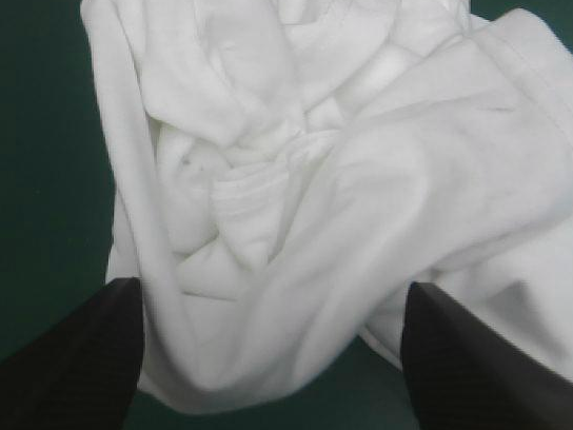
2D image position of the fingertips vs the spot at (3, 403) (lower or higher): higher
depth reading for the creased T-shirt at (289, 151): 157 mm
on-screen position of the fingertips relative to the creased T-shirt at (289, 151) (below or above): below
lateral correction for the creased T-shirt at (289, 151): 5 mm right
